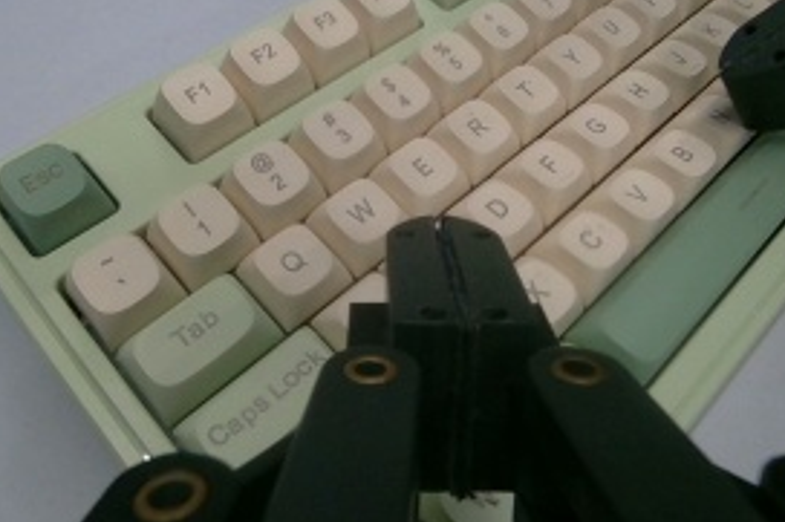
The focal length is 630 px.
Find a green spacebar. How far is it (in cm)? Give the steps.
Location: (650, 310)
Endpoints: (711, 186), (767, 240)
Size in the image = √((767 − 711)² + (240 − 186)²) = 78 px
Actual size ≈ 1.7 cm
Distance from the camera = focal length × actual size ÷ size in the image = 630 × 1.7 ÷ 78 = 13.7 cm
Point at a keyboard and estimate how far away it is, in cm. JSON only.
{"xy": [486, 87], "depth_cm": 16.2}
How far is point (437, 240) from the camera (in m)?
0.090
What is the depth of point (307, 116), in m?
0.144
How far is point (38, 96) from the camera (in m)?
0.192
